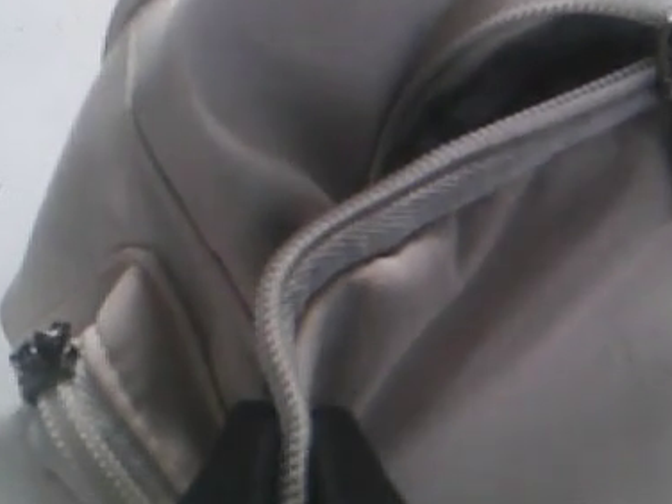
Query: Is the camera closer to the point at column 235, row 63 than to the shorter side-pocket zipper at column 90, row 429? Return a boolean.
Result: False
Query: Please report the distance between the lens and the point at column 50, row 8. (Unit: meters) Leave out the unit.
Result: 0.340
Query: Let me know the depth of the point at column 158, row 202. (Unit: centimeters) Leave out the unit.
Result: 13.0
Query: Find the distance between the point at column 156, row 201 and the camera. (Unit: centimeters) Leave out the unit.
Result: 13.1
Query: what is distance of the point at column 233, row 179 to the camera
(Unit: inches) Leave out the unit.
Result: 5.1
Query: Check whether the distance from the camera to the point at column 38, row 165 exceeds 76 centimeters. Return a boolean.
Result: False
